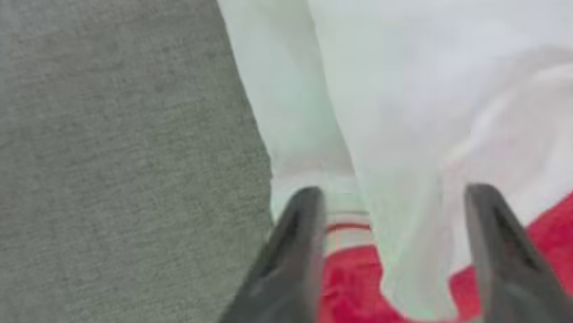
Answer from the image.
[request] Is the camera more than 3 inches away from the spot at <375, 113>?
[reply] Yes.
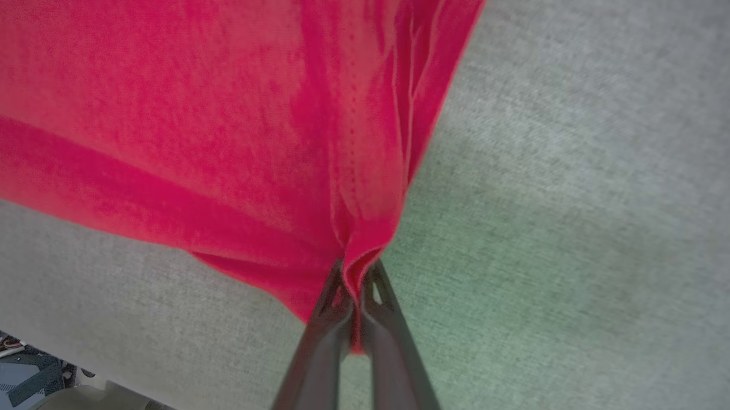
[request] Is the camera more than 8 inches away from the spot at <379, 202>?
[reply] No.
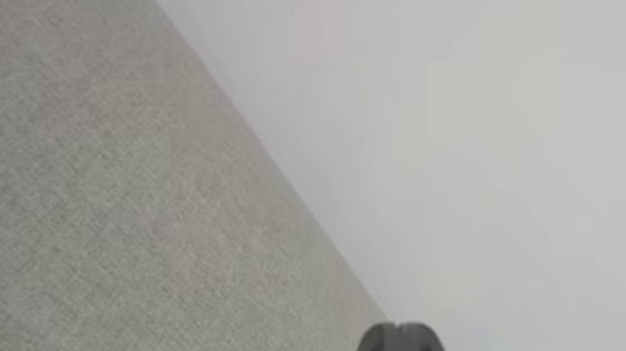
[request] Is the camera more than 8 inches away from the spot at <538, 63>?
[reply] Yes.
